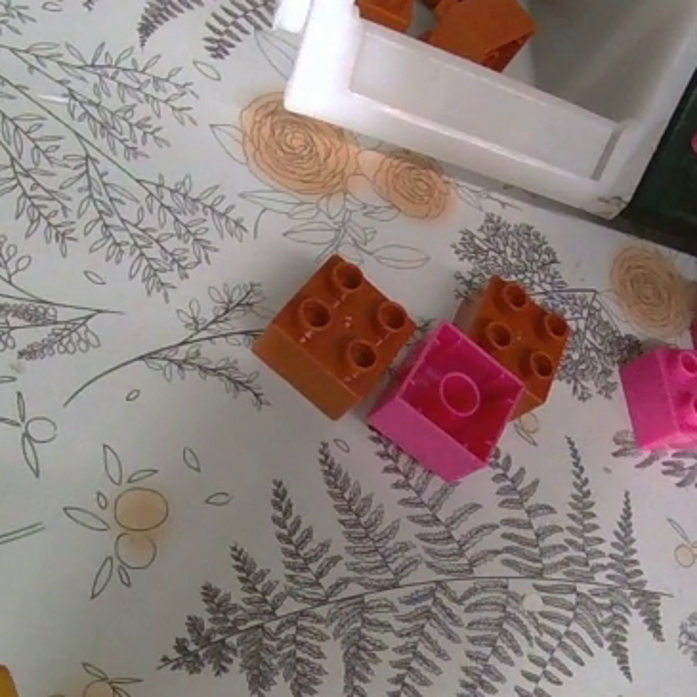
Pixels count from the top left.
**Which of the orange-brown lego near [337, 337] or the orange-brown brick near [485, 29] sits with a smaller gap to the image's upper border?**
the orange-brown brick

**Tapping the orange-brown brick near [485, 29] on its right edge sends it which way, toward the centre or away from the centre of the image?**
toward the centre

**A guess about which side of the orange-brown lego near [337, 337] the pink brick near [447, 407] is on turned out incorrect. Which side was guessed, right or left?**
left

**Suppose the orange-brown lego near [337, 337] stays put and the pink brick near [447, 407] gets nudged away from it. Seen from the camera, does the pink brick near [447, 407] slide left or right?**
right

